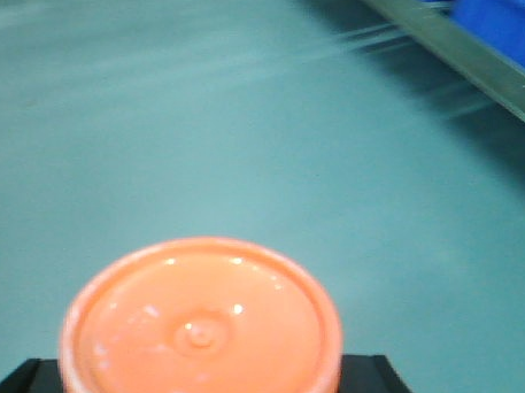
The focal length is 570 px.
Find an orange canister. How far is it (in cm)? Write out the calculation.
Pixel: (201, 346)
Endpoints: (64, 385), (337, 385)
Size in pixels = 337 - 64 = 273 px
Physical size ≈ 4.6 cm
Distance = focal length × physical size / size in pixels = 570 × 4.6 / 273 = 9.6 cm
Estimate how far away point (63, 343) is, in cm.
10.3
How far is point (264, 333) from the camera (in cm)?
10.3
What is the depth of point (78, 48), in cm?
213.5
